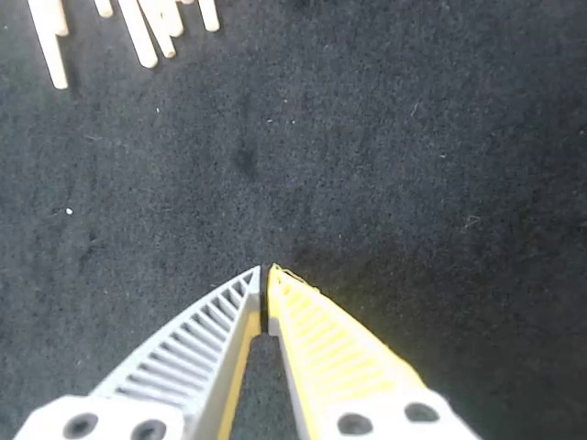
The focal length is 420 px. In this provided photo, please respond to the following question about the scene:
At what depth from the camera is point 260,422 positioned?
15.1 centimetres

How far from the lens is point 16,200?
6.56 inches

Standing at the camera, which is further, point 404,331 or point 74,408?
point 404,331

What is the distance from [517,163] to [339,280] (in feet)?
0.24

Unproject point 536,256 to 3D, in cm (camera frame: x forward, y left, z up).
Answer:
(14.0, -8.4, -1.4)

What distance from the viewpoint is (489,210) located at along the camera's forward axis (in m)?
0.14

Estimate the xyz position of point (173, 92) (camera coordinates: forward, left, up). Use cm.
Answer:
(16.1, 4.2, 4.7)

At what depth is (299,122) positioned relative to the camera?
15.3 centimetres

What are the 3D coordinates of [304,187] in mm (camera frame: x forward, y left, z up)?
(152, -8, 10)

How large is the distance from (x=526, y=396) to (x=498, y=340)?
20mm

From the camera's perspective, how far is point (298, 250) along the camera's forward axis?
151 mm

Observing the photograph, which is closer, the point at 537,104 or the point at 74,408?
the point at 74,408

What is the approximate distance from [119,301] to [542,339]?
0.490ft

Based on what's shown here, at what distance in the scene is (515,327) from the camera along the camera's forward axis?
0.458 ft

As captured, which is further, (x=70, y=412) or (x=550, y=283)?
(x=550, y=283)

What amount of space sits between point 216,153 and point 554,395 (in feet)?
0.47

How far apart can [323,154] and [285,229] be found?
3.1 cm

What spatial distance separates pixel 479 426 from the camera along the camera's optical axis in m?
0.14

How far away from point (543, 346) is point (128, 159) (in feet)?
0.53

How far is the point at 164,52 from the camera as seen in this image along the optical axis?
0.16 meters

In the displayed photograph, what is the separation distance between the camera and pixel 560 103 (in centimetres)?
14.1
